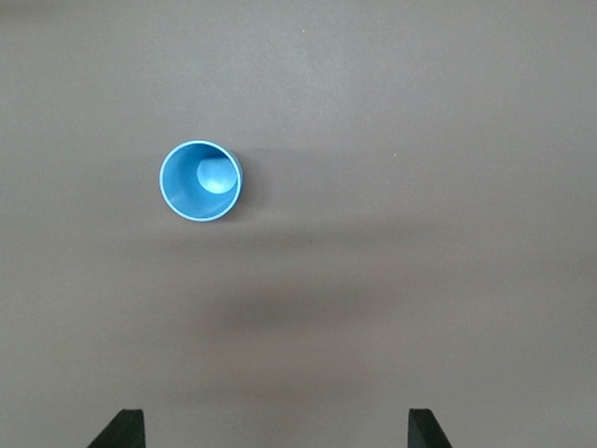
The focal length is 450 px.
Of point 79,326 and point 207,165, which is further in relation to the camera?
point 79,326

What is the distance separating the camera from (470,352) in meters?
0.598

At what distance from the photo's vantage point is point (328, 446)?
2.052 ft

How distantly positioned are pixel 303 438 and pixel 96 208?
0.419 meters

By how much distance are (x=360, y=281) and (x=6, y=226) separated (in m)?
0.448

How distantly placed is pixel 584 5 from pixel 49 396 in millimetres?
831

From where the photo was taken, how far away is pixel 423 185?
0.553m

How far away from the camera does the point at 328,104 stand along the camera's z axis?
1.748ft

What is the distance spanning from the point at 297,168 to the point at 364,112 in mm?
102

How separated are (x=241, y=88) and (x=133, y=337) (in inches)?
13.73

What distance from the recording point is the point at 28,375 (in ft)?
1.955

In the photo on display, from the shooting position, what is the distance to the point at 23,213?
1.812 feet

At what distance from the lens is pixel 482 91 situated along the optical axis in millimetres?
532

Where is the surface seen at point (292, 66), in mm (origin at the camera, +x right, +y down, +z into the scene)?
(-6, -180, 524)

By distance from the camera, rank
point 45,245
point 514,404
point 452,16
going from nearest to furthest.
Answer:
point 452,16, point 45,245, point 514,404

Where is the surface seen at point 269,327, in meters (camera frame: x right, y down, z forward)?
(-0.038, 0.137, 0.587)

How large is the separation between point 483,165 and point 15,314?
2.052 ft

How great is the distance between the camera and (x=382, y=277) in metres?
0.576

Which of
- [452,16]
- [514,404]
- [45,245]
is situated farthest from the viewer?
[514,404]

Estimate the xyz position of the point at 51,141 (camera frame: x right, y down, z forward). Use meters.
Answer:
(-0.291, -0.097, 0.536)

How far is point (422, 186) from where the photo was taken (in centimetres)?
55.3

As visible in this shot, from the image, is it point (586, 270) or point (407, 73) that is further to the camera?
point (586, 270)
